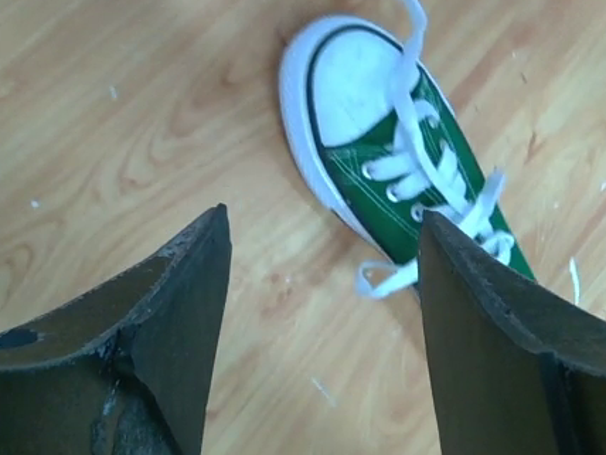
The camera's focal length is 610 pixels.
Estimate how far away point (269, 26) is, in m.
0.339
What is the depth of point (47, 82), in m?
0.293
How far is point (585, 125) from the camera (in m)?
0.433
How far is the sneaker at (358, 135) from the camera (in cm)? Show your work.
Actual size ≈ 9.2 cm
Edges: (297, 165), (444, 95)
Size in the image = √((444 - 297)² + (165 - 95)²) = 163 px
Distance from the camera = focal length · actual size / size in the image = 610 · 9.2 / 163 = 34.4 cm
